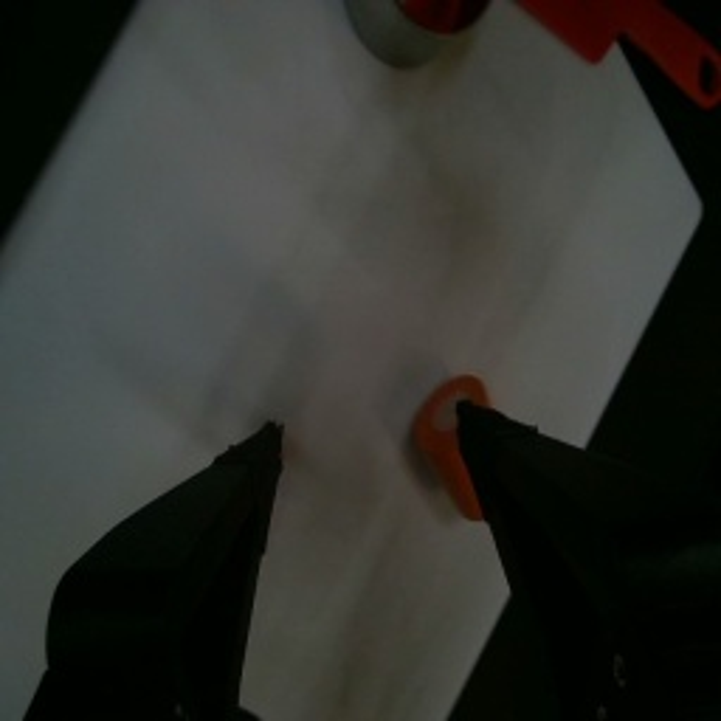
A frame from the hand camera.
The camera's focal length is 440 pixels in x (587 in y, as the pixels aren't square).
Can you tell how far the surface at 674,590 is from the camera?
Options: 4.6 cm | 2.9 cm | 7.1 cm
7.1 cm
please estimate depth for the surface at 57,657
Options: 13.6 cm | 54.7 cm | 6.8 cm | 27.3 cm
6.8 cm
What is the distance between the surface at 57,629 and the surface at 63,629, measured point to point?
0.1 cm
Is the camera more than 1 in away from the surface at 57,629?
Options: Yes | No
Yes
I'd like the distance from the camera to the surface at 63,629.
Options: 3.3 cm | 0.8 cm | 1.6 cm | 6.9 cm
6.9 cm
